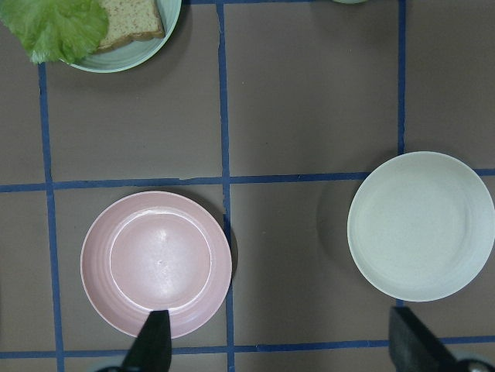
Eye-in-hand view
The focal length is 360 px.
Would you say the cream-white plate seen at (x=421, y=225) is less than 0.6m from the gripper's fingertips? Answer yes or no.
yes

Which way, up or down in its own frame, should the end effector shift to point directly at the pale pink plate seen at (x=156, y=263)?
down

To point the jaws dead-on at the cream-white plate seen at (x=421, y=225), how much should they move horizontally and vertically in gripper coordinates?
right 0.226m and down 0.034m

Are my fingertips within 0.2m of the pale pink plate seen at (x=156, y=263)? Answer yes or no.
no

